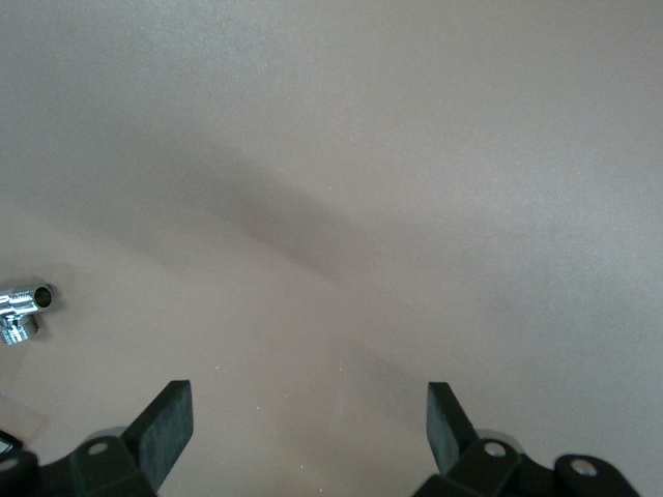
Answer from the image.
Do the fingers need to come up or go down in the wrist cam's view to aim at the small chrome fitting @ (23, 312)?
Up.

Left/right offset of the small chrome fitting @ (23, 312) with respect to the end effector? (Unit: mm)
198mm left.

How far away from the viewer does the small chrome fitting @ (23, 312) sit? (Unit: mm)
265mm.

